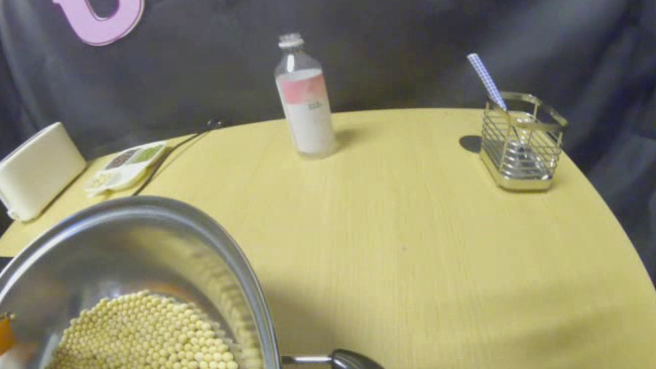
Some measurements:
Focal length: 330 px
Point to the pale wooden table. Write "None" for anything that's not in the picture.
x=479, y=280

